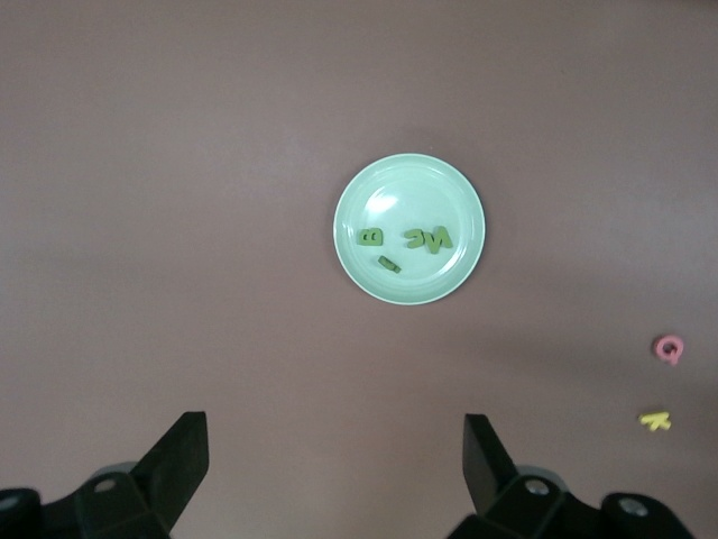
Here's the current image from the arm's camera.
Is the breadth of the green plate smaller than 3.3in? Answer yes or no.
No.

